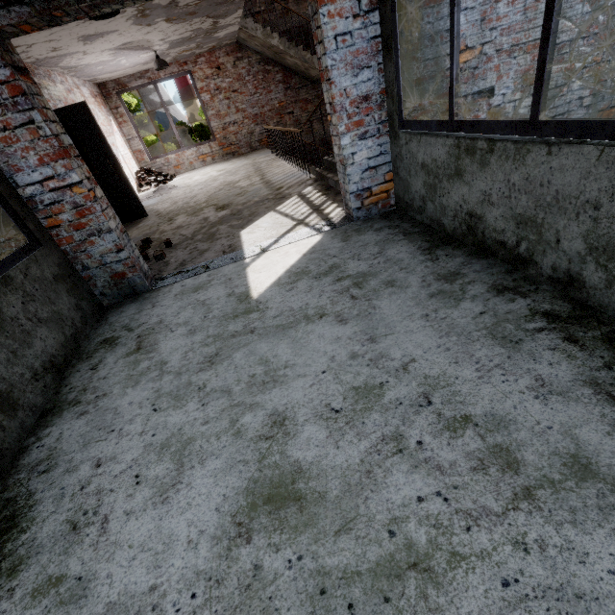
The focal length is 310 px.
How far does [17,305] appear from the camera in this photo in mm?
2256

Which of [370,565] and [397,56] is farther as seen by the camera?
[397,56]

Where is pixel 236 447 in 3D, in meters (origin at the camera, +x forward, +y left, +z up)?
(1.53, 0.35, -0.69)

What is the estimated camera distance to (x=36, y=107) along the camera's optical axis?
2434mm

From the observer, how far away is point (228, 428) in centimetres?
164

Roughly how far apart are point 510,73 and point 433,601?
429cm

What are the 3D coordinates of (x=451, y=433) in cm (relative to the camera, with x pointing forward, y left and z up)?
(132, -62, -54)

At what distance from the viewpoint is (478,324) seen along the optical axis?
180cm

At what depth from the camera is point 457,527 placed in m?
1.06

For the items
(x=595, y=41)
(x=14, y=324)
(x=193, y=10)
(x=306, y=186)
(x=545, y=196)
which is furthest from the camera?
(x=193, y=10)

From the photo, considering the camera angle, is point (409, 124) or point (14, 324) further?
point (409, 124)

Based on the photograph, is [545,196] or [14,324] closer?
[545,196]

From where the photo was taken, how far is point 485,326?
5.81ft

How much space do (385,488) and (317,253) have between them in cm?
229

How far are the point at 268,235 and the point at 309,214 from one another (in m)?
0.68

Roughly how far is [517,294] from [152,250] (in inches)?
179

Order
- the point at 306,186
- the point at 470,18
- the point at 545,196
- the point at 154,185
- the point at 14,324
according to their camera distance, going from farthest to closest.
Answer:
1. the point at 154,185
2. the point at 306,186
3. the point at 470,18
4. the point at 14,324
5. the point at 545,196

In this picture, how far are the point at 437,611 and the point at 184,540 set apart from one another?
37.2 inches

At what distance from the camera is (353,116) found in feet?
9.80

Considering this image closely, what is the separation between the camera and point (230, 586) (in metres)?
1.08

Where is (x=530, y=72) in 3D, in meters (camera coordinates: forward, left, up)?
(3.18, -2.31, 2.43)

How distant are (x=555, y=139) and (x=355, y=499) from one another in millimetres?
2034

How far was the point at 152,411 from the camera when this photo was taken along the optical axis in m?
1.87
